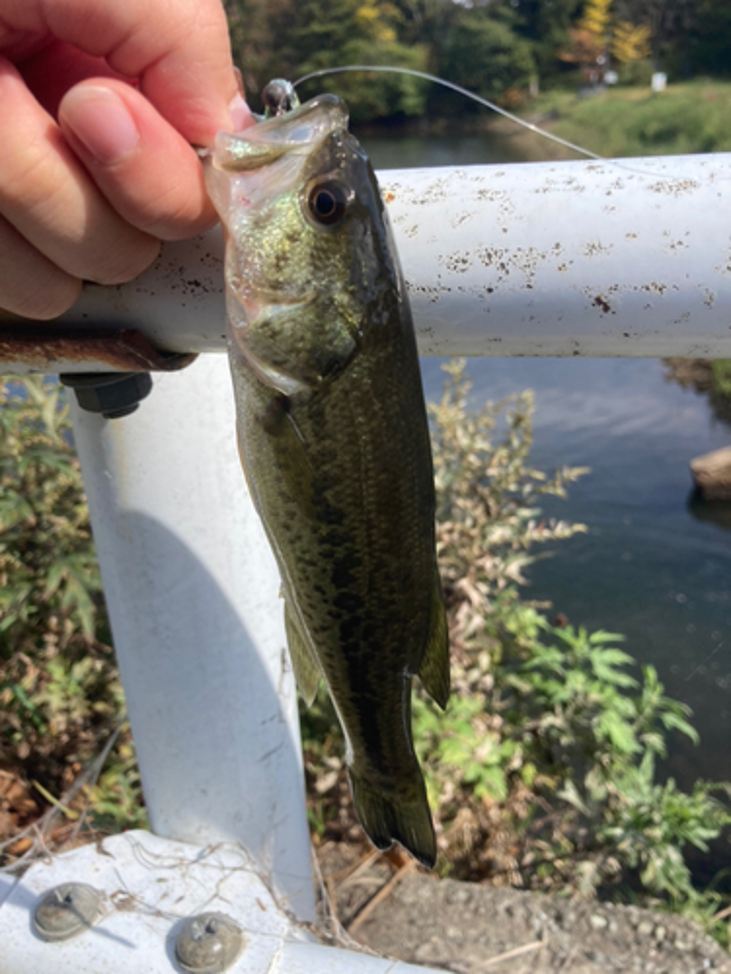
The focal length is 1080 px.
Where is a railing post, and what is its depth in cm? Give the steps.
Pixel: (199, 624)
Endpoints: (156, 378), (301, 916)
Size in pixels = sqrt((301 - 156)**2 + (916 - 378)**2) = 557 px
Real size ~ 20.0 cm
Distance from the camera = focal length * real size / size in pixels = 1080 * 20.0 / 557 = 38.8 cm
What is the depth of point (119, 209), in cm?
24.0
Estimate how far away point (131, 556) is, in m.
0.373
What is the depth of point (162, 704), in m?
0.395
